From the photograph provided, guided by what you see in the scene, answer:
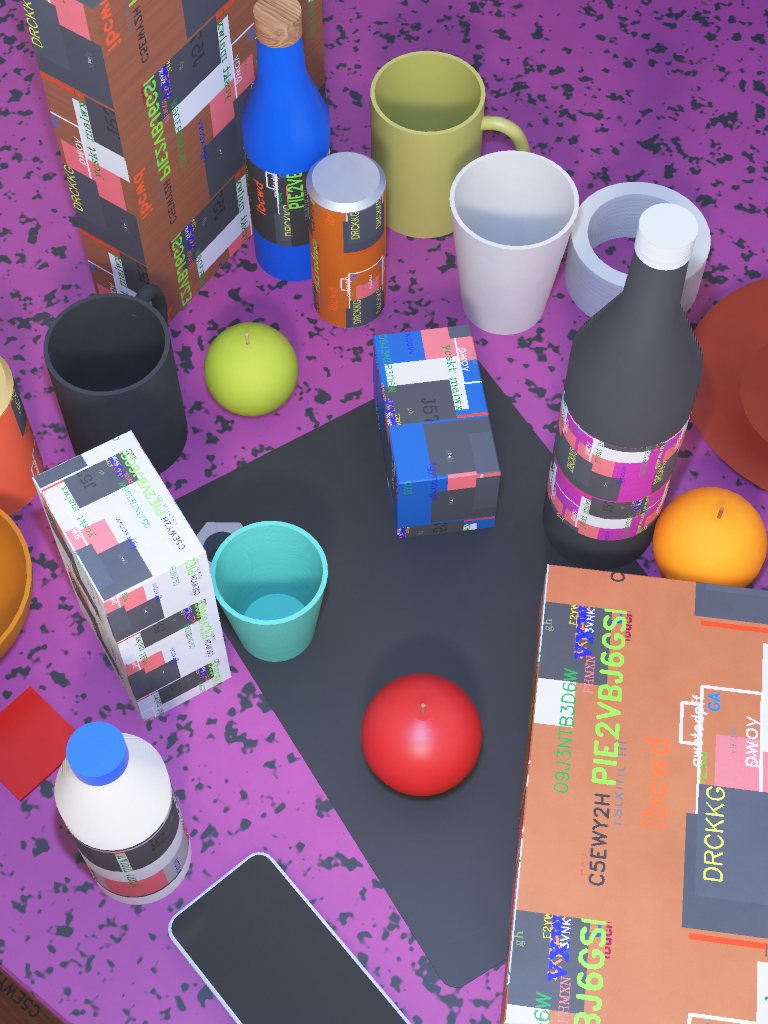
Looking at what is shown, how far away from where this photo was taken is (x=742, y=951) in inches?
33.97

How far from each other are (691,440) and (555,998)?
0.414m

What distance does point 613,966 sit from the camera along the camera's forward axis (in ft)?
2.818

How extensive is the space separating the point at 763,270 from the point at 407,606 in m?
0.386

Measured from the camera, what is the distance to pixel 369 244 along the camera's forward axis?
3.490 ft

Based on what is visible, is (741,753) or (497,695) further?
(497,695)

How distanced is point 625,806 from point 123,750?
0.295 metres

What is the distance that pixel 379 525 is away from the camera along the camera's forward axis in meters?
1.059

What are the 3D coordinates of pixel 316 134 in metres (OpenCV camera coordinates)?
(-0.045, -0.251, 1.047)

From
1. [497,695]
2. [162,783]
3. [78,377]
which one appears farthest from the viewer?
[78,377]

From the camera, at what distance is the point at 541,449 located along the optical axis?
108.9 centimetres

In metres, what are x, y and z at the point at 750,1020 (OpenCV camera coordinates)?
(0.197, 0.273, 0.844)

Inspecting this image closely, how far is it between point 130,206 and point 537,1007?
1.824 feet

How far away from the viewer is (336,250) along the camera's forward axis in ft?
3.487

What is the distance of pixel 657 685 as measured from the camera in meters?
0.942

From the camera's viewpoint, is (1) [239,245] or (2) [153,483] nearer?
(2) [153,483]

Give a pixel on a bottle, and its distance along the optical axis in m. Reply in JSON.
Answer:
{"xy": [282, 141], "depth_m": 1.040}

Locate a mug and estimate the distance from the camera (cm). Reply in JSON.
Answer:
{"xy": [116, 360], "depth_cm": 108.4}

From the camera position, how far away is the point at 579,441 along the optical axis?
0.930 metres
